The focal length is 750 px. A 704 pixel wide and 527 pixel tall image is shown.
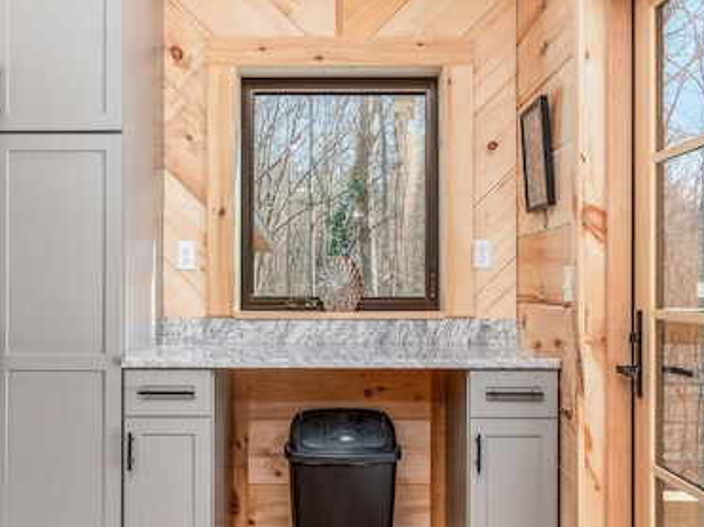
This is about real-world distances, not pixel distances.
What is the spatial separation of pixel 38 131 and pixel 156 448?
1194 millimetres

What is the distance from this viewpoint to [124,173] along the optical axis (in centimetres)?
267

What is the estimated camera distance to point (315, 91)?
3340mm

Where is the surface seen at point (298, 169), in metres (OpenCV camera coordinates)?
(-0.24, -0.42, 3.34)

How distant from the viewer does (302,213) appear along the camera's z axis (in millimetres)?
3338

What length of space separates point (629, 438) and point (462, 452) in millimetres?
652

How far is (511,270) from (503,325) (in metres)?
0.23

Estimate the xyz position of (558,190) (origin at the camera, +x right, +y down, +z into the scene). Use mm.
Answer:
(698, -247, 2567)

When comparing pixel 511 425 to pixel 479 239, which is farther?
pixel 479 239

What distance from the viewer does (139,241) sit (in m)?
2.83

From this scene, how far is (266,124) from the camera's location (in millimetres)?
3342

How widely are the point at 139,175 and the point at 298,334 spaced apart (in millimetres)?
934

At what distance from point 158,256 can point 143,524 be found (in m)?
1.07

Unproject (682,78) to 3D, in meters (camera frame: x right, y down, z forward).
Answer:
(0.85, -0.48, 1.98)

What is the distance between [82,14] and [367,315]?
5.26 ft

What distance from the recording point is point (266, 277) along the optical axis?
3328 millimetres

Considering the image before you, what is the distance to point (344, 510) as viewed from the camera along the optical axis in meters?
2.69

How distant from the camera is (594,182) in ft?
7.50

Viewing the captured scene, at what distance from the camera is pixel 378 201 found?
3.34m

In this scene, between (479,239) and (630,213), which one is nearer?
(630,213)

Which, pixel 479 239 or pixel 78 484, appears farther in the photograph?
pixel 479 239
